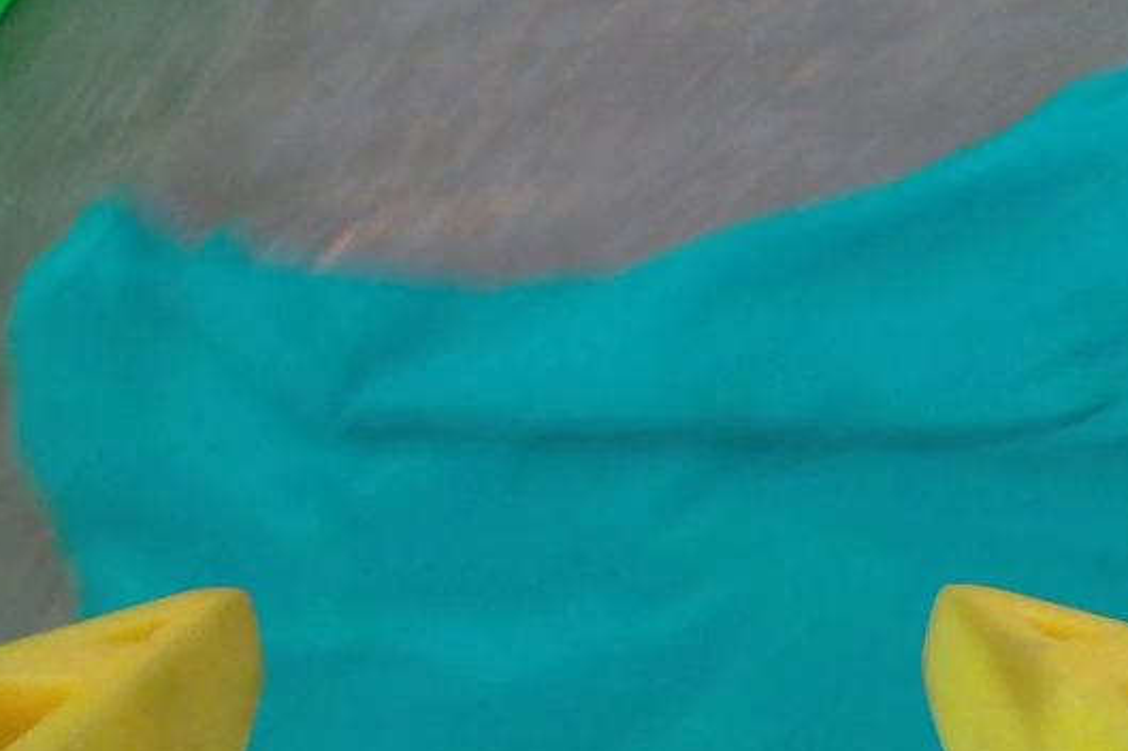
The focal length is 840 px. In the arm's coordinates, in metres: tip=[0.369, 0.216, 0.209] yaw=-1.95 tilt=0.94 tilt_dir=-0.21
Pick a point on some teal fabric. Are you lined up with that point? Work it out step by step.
Teal fabric: pixel (591, 549)
Where the gripper would land if it went straight down: (721, 694)
Gap right in the picture ≈ -0.041 m
Gap up in the picture ≈ 0.046 m
Picture right, in the arm's axes = (cos(yaw), sin(yaw)) = (cos(-1.95), sin(-1.95)) = (-0.370, -0.929)
Picture up, in the arm's axes = (-sin(yaw), cos(yaw)) = (0.929, -0.370)
Move = gap right × picture right + gap up × picture up = -0.041 × (-0.370, -0.929) + 0.046 × (0.929, -0.370) = (0.058, 0.021) m
Goal = tip + move = (0.369, 0.216) + (0.058, 0.021) = (0.427, 0.237) m
Distance to move = √(0.058² + 0.021²) = 0.062 m
Lined up (within 0.02 m)? 0.062 ≥ 0.02, so no
